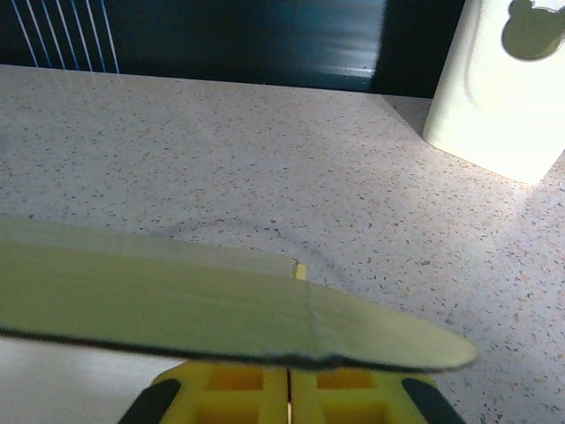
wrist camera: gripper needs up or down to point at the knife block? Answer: up
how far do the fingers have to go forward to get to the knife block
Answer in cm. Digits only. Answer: 23.1
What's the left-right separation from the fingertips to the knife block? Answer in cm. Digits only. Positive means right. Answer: 18.4
